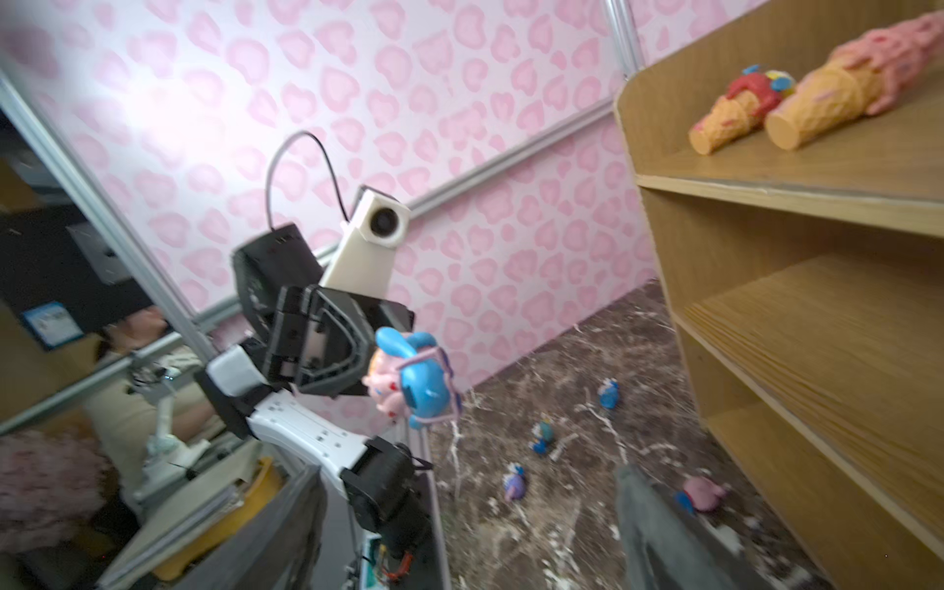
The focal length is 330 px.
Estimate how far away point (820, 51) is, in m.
0.283
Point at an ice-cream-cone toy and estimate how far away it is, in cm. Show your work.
Position in the image: (758, 91)
Edges: (723, 95), (758, 127)
Apparent size = √((758 - 723)² + (127 - 95)²) = 47 px
Real size ≈ 3.4 cm
Depth = focal length × real size / apparent size = 330 × 3.4 / 47 = 23.9 cm
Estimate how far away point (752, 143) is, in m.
0.235
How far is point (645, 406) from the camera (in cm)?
49.9
